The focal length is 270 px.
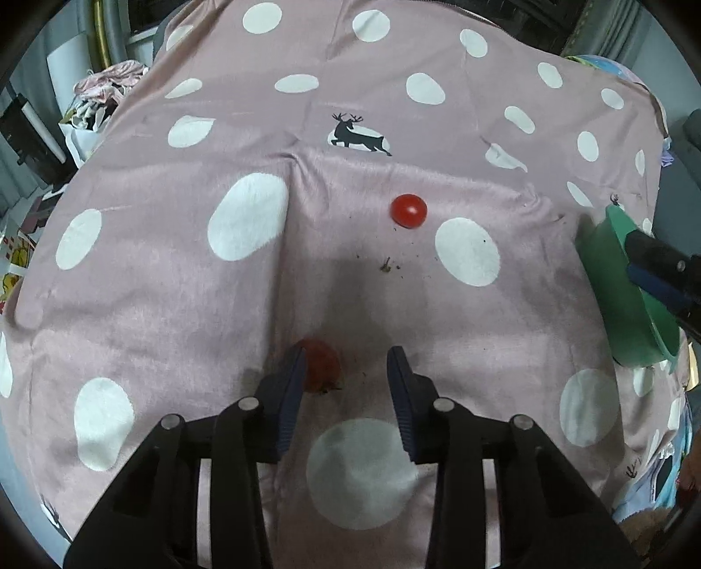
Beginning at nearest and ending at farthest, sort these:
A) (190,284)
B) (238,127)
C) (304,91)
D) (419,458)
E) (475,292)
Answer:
1. (419,458)
2. (190,284)
3. (475,292)
4. (238,127)
5. (304,91)

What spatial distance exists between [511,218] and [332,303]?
202mm

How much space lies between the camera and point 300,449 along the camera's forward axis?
4.91 inches

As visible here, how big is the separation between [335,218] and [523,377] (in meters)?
0.19

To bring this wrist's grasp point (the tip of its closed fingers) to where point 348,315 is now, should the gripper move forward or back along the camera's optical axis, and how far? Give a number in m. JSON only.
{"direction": "forward", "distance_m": 0.040}

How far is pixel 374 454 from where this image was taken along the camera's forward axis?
0.13m

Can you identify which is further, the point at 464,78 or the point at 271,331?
the point at 464,78

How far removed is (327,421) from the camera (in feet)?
0.46

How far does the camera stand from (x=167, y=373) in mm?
132

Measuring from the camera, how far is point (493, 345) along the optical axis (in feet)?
0.57

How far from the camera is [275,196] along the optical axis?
0.17 meters

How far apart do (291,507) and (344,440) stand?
0.164ft

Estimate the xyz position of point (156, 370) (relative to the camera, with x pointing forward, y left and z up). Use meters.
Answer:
(0.132, 0.124, -0.053)

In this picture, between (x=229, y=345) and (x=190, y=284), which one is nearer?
(x=229, y=345)

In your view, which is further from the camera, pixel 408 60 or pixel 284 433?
pixel 408 60

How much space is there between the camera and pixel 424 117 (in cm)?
31.0

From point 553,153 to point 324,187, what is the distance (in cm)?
46.2

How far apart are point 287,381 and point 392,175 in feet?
0.59

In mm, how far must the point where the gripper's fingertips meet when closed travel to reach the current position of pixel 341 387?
31

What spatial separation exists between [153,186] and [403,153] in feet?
0.84

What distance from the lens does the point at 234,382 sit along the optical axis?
0.395 feet

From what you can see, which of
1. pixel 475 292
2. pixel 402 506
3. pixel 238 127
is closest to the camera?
pixel 402 506

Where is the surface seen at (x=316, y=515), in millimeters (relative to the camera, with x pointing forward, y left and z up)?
(105, 19, -124)

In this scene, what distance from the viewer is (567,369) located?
0.17 m

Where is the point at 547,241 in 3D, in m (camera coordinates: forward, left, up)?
(0.212, -0.194, 0.045)

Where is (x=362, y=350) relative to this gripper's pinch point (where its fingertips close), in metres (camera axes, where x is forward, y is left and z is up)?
(0.031, -0.007, -0.004)

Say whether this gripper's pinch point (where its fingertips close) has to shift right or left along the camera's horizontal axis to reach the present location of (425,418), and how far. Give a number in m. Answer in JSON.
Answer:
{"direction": "right", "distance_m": 0.023}
